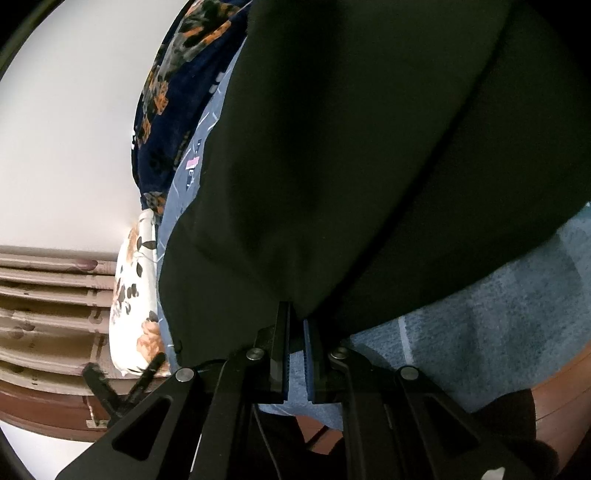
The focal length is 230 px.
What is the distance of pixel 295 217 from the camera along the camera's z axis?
0.389 ft

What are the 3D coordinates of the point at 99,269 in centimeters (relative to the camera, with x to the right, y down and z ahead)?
(-97.6, 9.7, 82.7)

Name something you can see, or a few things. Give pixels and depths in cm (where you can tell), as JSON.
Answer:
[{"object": "wooden headboard", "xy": [46, 410]}, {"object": "pants", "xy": [369, 147], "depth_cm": 8.7}]

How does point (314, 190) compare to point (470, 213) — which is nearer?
point (470, 213)

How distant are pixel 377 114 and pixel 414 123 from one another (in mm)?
18

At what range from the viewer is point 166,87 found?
0.30 metres

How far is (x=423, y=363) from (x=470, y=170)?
77mm

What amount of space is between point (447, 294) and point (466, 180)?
44mm

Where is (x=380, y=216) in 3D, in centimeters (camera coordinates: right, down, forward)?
(3.5, -1.3, 8.6)

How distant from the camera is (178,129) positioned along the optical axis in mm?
378

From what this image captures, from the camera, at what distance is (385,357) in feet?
0.28

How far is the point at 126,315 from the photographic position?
62.4cm

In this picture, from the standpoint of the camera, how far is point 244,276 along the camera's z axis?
0.16m

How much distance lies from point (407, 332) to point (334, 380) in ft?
0.12

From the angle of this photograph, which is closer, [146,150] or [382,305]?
[382,305]

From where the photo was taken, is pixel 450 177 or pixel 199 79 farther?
pixel 199 79

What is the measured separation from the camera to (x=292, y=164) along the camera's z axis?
11.4cm

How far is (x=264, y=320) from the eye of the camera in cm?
14.1
